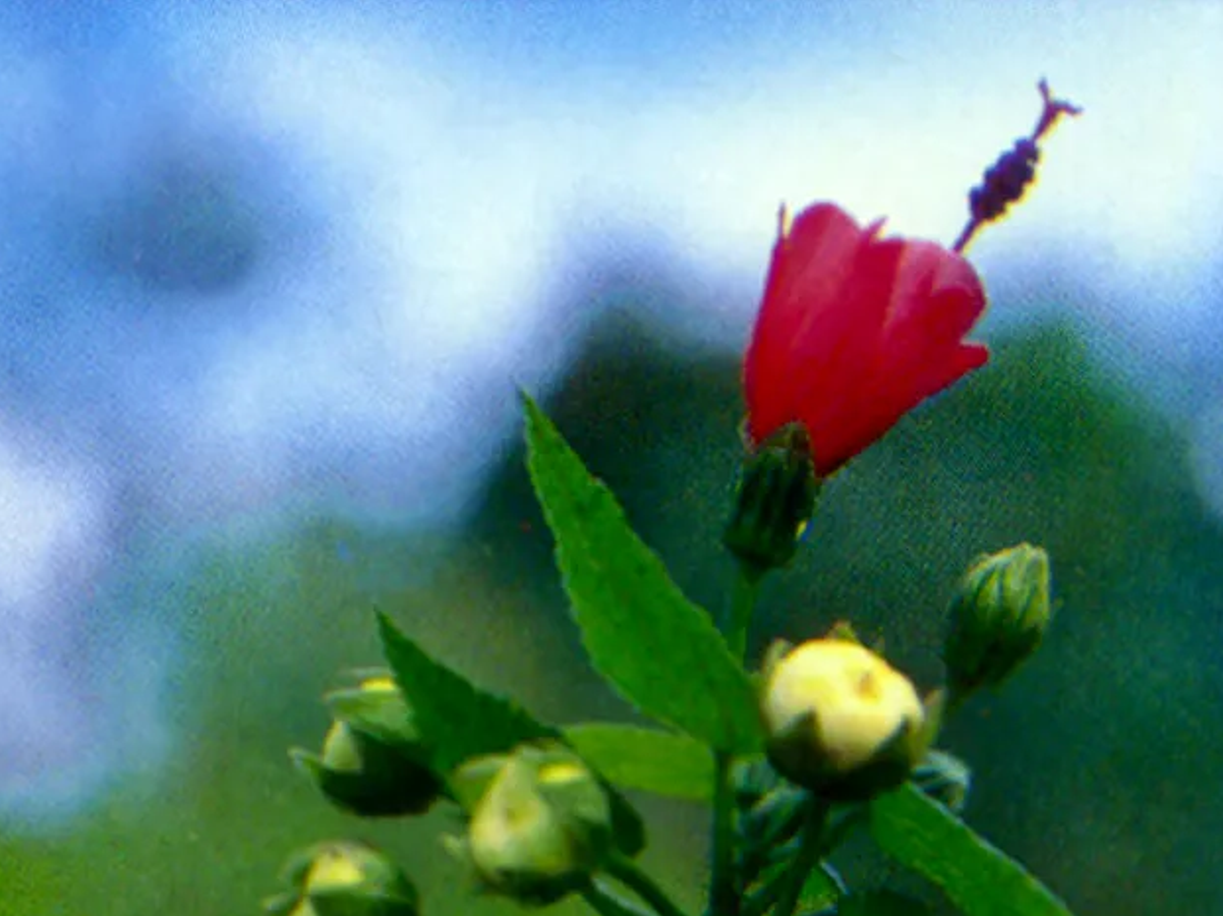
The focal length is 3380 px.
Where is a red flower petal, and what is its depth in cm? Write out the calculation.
Pixel: (856, 333)
Edge pixels: (756, 443), (934, 246)
Span in the image = √((934 - 756)² + (443 - 246)²) = 266 px
True span ≈ 2.1 cm
Distance from the camera = focal length × true span / span in the image = 3380 × 2.1 / 266 = 26.7 cm
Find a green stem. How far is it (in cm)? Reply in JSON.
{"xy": [720, 787], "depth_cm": 24.4}
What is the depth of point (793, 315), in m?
0.268
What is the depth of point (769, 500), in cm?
26.7
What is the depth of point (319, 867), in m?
0.251
